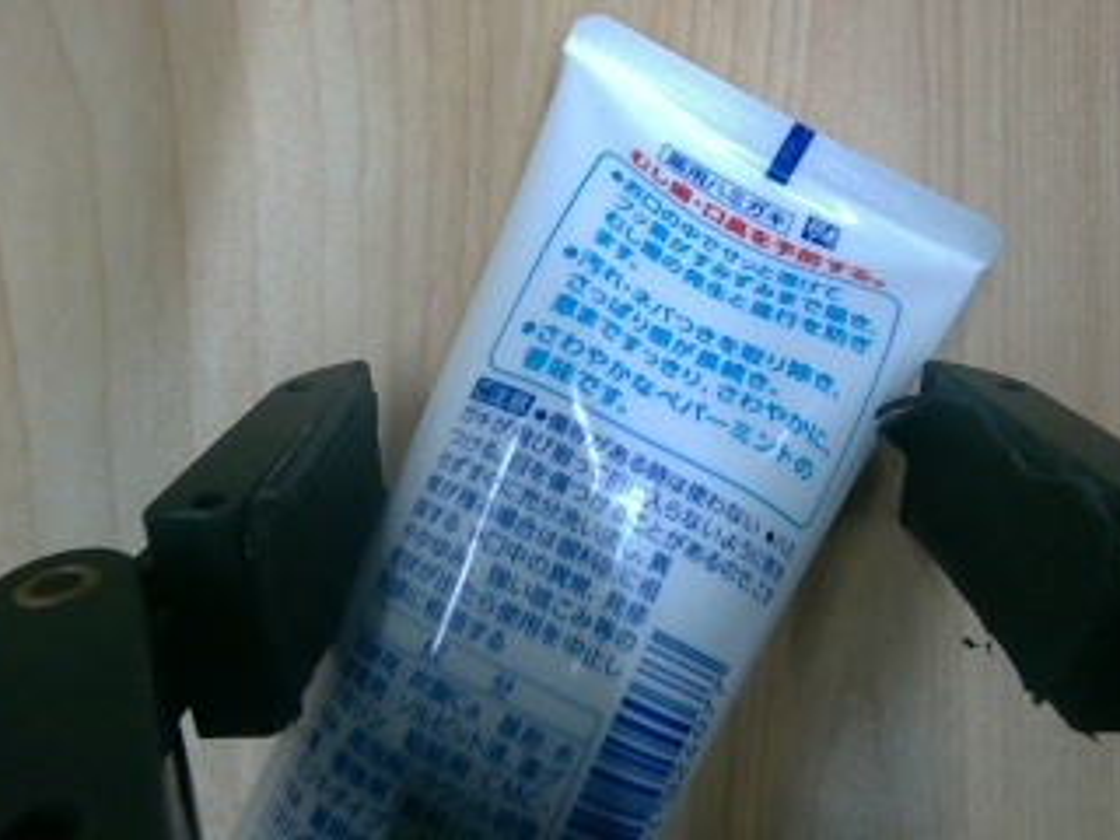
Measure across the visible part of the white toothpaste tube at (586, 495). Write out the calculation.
Real size ≈ 4.5 cm
Edges: (422, 426), (796, 583)
Size in the image = √((796 - 422)² + (583 - 426)²) = 406 px
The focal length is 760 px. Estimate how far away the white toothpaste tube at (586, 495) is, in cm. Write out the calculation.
Depth = focal length · real size / size in the image = 760 · 4.5 / 406 = 8.4 cm
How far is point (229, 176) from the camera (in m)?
0.106
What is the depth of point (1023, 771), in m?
0.105
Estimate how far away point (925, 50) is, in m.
0.108
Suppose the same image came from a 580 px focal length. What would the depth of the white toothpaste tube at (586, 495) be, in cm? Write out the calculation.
Depth = focal length · real size / size in the image = 580 · 4.5 / 406 = 6.4 cm
